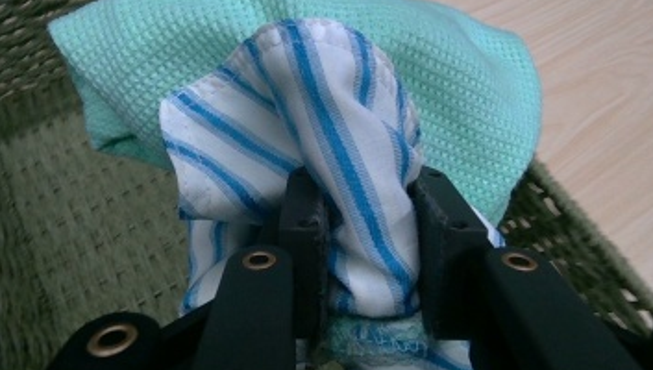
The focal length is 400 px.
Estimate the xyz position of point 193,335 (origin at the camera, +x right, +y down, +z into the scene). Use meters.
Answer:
(-0.022, 0.025, 0.068)

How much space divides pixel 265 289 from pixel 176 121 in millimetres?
51

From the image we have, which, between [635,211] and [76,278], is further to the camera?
[635,211]

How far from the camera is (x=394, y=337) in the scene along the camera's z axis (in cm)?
8.7

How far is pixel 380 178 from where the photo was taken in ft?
0.277

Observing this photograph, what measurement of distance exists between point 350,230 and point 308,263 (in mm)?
14

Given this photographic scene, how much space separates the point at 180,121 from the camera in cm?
9.5

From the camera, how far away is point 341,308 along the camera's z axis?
87 millimetres

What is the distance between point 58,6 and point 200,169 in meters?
0.259

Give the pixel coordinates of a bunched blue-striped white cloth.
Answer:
[308,161]

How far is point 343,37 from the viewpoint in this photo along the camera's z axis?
82 millimetres

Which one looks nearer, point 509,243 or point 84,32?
point 84,32

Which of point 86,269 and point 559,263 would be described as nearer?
point 559,263

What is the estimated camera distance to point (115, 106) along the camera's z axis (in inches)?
4.01

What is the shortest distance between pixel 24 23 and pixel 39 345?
0.208 meters

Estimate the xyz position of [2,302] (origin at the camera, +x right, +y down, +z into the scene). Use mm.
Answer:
(-171, 62, 214)

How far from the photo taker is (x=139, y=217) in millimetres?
275

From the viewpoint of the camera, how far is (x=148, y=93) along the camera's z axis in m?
0.098
